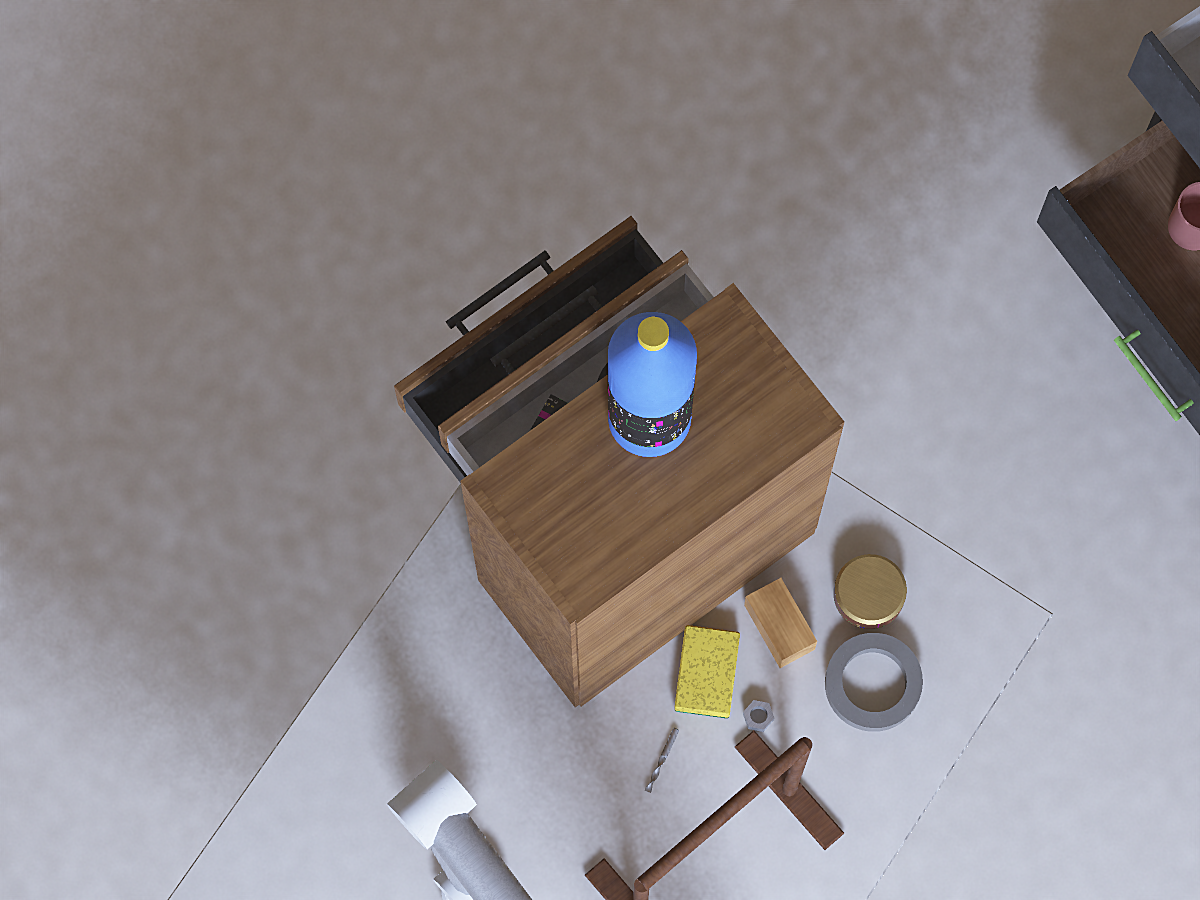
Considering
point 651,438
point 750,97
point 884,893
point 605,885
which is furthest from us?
point 750,97

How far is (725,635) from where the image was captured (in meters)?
3.899

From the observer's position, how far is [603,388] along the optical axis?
349.7 centimetres

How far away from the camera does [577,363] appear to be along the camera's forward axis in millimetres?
3582

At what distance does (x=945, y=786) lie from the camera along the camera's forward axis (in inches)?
182.25

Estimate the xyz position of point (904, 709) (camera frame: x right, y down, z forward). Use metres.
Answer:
(0.356, 0.304, 3.877)

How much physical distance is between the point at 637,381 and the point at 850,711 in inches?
30.71

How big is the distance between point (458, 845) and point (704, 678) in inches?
22.96

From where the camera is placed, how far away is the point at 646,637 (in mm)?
3792

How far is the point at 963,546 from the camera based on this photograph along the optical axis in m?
4.716

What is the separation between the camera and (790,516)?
3.742 metres

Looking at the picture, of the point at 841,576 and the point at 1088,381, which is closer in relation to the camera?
the point at 841,576

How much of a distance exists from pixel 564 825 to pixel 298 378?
3.719ft

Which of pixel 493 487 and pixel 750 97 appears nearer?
pixel 493 487

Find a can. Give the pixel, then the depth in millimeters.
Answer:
[870, 591], 3901 millimeters

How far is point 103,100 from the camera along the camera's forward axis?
16.047ft

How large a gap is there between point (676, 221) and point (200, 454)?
770 millimetres

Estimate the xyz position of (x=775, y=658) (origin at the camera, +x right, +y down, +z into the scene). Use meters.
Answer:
(0.207, 0.246, 3.907)
